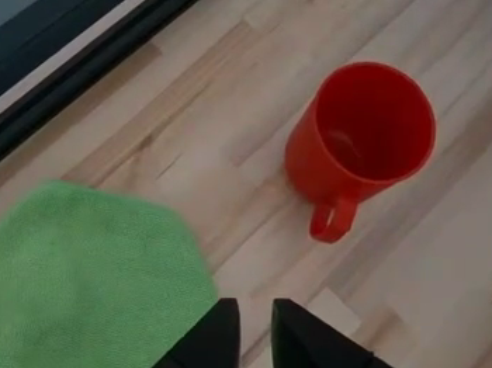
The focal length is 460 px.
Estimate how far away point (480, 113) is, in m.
0.418
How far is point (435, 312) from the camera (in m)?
0.378
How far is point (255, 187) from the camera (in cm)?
37.5
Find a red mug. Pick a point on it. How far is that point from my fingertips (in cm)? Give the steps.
Where the fingertips would meet: at (263, 325), depth ≈ 11.0 cm
Red mug: at (360, 143), depth ≈ 37.6 cm
Ahead = object depth - fingertip depth = 37.6 - 11.0 = 26.6 cm
Right of the fingertips ≈ 10.5 cm
Down from the fingertips ≈ -10.4 cm
Total distance = √(ahead² + right² + down²) = √(26.6² + 10.5² + (-10.4)²) = 30.4 cm
